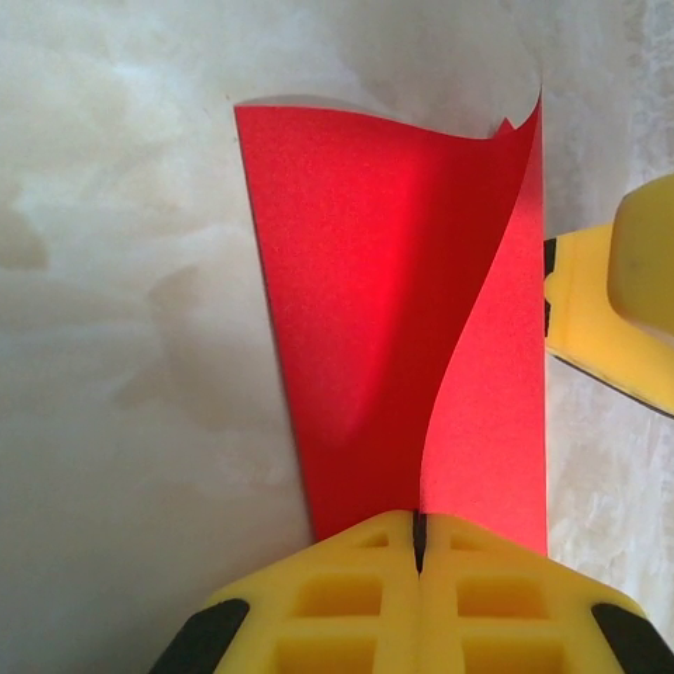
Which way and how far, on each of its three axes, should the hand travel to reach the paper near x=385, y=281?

Left by 0.3 in; up by 1.5 in; forward by 1.0 in.

